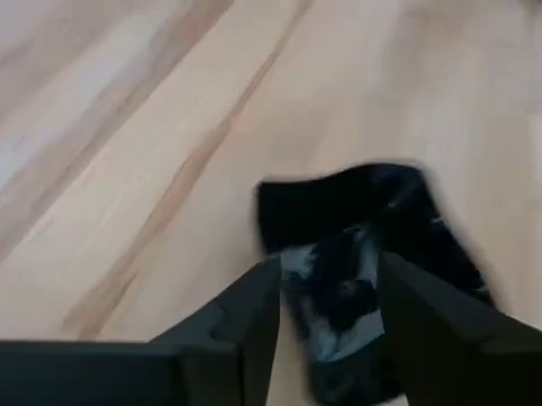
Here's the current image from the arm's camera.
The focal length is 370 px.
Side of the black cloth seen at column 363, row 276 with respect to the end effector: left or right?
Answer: Right.
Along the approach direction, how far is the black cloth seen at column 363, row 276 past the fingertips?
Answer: Approximately 3 centimetres.
